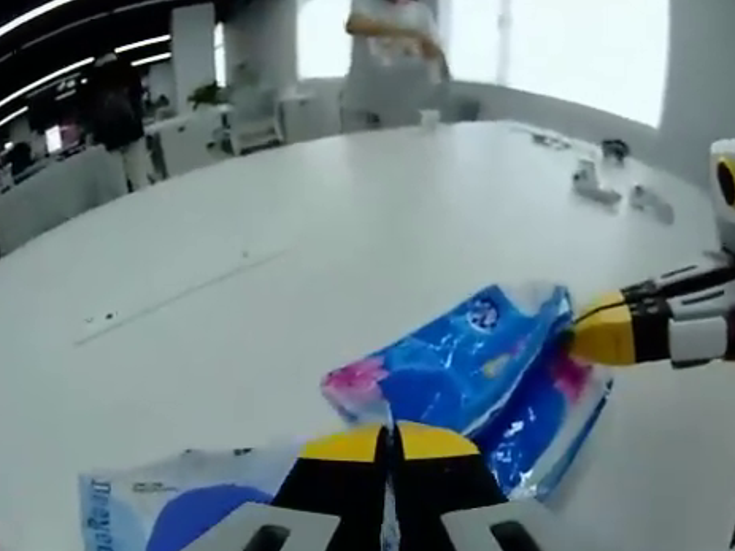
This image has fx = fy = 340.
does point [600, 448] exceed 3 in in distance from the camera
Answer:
yep
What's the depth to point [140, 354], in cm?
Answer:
27.3 cm.
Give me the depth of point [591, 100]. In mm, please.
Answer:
Somewhere near 1501 mm.
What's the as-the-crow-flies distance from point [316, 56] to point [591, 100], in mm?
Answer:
3126 mm or so.
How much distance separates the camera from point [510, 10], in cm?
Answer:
Close to 159.5 cm.
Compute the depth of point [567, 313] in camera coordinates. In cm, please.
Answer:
Depth: 15.8 cm.
